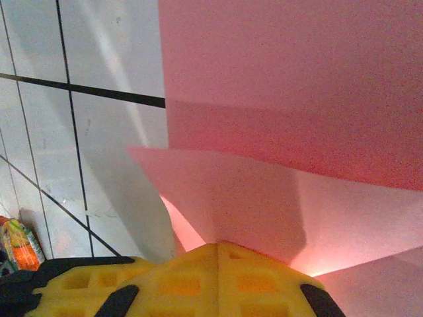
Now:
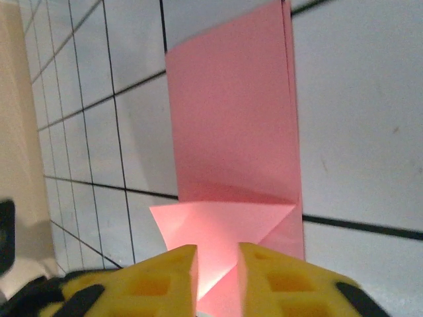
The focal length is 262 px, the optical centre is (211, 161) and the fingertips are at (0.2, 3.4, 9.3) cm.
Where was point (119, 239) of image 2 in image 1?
[61, 170]
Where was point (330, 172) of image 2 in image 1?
out of view
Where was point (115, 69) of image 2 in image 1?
out of view
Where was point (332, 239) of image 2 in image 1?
out of view
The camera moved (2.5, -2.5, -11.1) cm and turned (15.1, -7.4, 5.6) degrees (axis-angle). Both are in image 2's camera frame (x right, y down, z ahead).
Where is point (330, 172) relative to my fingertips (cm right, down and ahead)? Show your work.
Same point in image 1: out of view, so can't triangulate
Estimated depth ≈ 12.0 cm
Right of the camera = (x - centre x) * depth / focal length = (330 - 211) * 12.0 / 262 = 5.5 cm
Down from the camera = (y - centre y) * depth / focal length = (172 - 161) * 12.0 / 262 = 0.5 cm
From the fingertips = (right, down, depth) - fingertips = (5.5, 0.5, 12.0) - (0.2, 3.4, 9.3) = (5.3, -2.9, 2.7) cm
Is that point where the fingertips would close? no
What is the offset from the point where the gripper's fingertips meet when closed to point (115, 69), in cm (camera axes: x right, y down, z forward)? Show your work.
Same point in image 1: out of view, so can't triangulate
Estimated depth ≈ 26.4 cm
Right of the camera = (x - centre x) * depth / focal length = (115 - 211) * 26.4 / 262 = -9.7 cm
Down from the camera = (y - centre y) * depth / focal length = (69 - 161) * 26.4 / 262 = -9.3 cm
From the fingertips = (right, down, depth) - fingertips = (-9.7, -9.3, 26.4) - (0.2, 3.4, 9.3) = (-9.9, -12.7, 17.1) cm
Is that point where the fingertips would close? no
